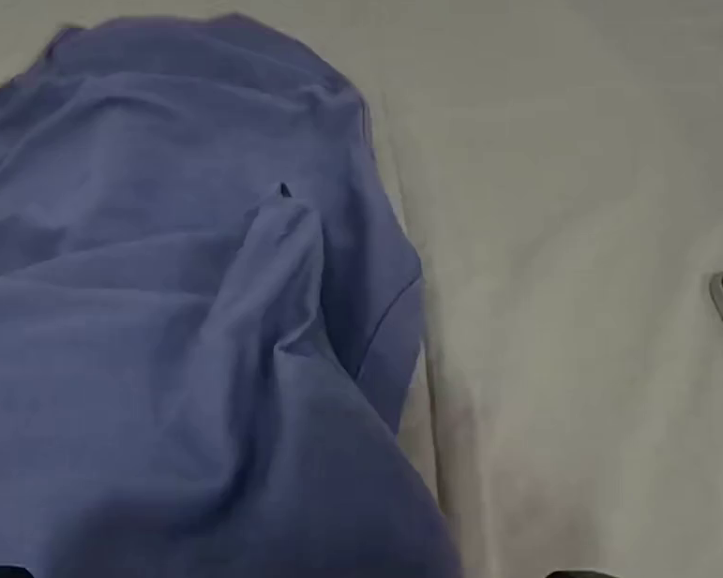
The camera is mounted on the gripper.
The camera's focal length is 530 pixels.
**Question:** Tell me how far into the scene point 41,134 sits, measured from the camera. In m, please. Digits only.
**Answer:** 0.251

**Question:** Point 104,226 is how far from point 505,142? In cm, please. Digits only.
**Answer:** 20.6

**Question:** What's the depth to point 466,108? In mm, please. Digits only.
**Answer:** 290

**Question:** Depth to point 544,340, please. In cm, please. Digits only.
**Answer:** 19.1

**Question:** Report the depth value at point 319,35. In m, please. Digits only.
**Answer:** 0.359

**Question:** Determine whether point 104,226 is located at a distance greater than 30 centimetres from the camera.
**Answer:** nope

